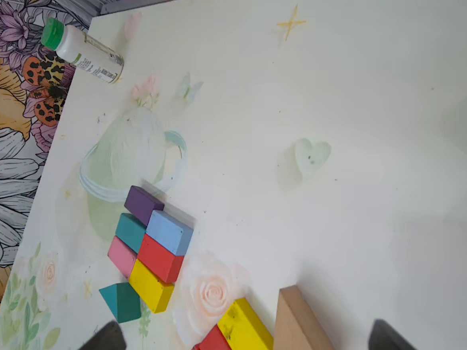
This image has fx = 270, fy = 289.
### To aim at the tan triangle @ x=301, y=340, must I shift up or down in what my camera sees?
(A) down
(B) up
A

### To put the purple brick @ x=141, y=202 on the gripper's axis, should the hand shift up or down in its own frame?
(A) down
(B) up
A

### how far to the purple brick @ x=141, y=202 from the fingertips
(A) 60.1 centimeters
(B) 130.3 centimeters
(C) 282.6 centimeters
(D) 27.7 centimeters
D

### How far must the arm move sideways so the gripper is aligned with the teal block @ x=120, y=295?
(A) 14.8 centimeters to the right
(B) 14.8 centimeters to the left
B

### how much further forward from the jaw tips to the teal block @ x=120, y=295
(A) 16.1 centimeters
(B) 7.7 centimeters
A

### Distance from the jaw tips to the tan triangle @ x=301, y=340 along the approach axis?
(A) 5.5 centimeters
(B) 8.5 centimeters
A

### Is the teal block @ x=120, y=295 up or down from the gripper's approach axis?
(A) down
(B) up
A

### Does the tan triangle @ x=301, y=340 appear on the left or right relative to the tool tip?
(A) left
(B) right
B

